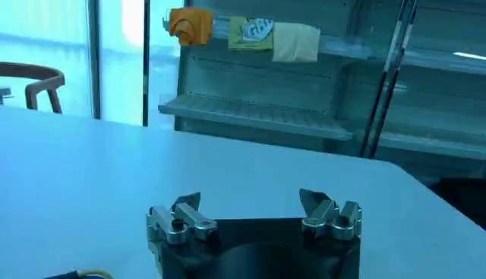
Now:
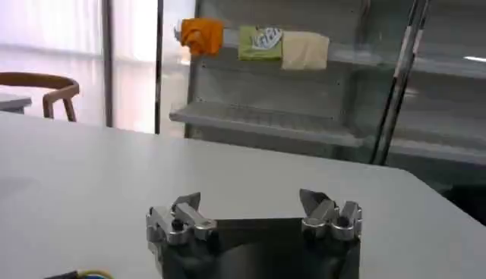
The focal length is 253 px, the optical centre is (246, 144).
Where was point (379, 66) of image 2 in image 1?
[369, 60]
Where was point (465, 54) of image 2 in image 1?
[456, 50]
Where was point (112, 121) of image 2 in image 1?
[99, 113]
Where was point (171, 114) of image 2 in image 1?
[160, 107]
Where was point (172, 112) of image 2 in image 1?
[161, 104]
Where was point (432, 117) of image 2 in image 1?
[421, 111]
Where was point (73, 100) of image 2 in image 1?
[58, 91]
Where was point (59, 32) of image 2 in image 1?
[42, 20]
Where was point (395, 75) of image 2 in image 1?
[385, 69]
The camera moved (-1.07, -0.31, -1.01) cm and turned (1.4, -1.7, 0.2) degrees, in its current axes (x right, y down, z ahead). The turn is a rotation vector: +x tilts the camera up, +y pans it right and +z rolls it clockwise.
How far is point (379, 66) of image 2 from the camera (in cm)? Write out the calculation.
Match in image 1: (369, 60)
Lens distortion: small
With the camera's turn undone = (369, 60) rotated by (-1.4, 1.7, -0.2) degrees = (377, 65)
Parallax in x = 377 - 379 = -2 px, too small to triangulate
Depth: about 109.8 cm
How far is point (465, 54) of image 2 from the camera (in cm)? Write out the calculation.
Match in image 1: (456, 50)
Lens distortion: small
With the camera's turn undone = (456, 50) rotated by (-1.4, 1.7, -0.2) degrees = (467, 54)
Parallax in x = 467 - 465 = 2 px, too small to triangulate
Depth: about 134.9 cm
